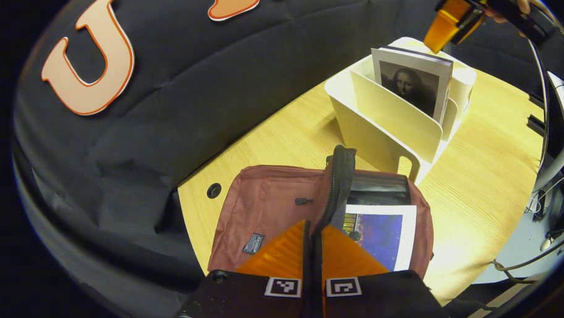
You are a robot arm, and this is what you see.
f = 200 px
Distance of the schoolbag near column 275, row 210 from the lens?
37.6 centimeters from the camera.
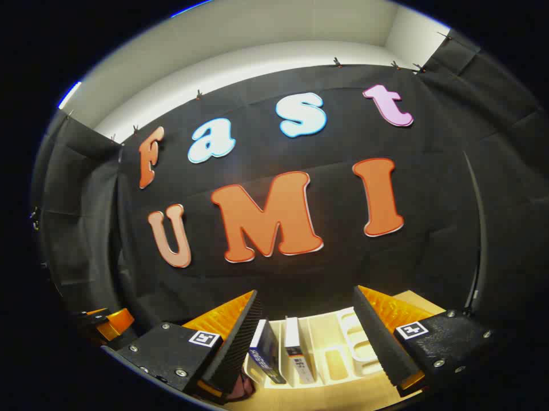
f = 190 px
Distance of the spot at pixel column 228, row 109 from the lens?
64.6 centimeters from the camera.
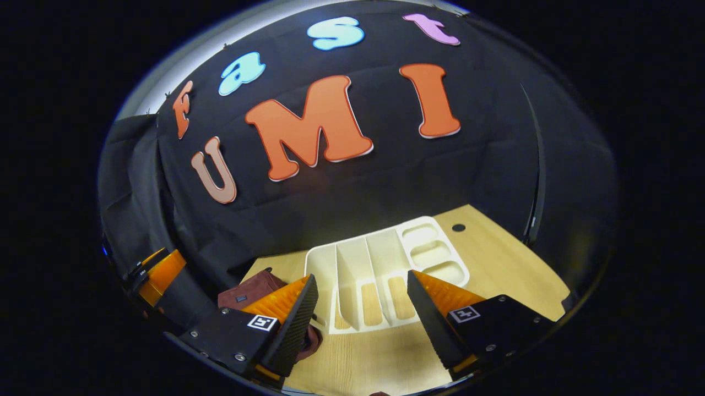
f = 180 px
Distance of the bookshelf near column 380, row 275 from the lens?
48.6 centimeters from the camera.
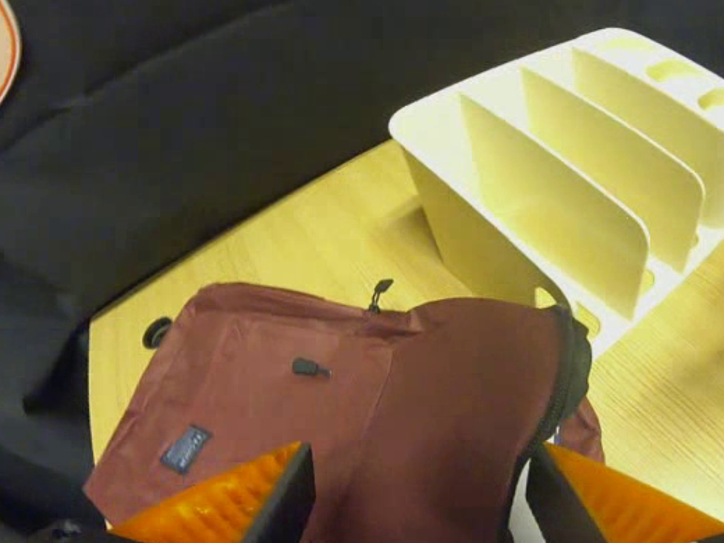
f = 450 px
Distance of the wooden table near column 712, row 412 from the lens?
27.6 centimeters from the camera.
